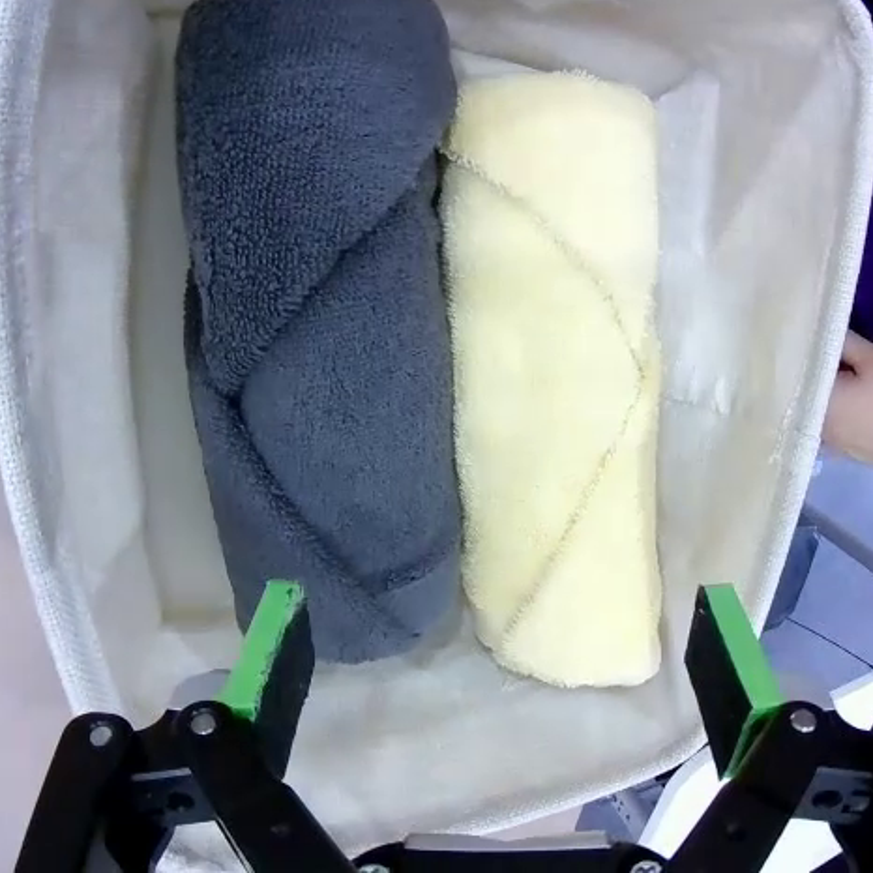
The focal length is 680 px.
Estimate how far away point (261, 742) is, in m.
0.096
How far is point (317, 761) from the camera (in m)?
0.219
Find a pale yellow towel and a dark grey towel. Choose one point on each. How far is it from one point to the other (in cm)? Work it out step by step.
Pale yellow towel: at (557, 384), depth: about 21.8 cm
Dark grey towel: at (313, 332), depth: about 17.4 cm
Gap across the image: about 6.8 cm
Depth gap = 21.8 - 17.4 = 4.4 cm
Distance = sqrt(gap across the image^2 + depth gap^2) = sqrt(6.8^2 + 4.4^2) = 8.1 cm
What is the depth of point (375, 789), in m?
0.216
